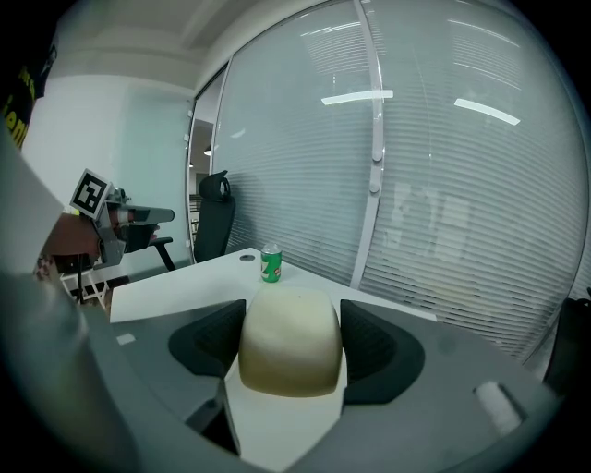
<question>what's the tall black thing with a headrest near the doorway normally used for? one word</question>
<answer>sitting</answer>
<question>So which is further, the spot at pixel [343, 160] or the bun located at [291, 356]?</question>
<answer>The spot at pixel [343, 160]</answer>
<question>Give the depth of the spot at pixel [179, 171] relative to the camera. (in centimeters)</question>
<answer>~137.9 centimetres</answer>
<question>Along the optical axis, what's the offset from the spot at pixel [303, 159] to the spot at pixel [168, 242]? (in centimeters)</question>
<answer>~25.7 centimetres</answer>
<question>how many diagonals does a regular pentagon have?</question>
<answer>A regular pentagon has five diagonals.</answer>
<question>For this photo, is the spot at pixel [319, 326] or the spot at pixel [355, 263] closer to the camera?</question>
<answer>The spot at pixel [319, 326]</answer>
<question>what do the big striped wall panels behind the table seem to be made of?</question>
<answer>They seem to be made of glass.</answer>
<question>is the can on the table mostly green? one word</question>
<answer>yes</answer>
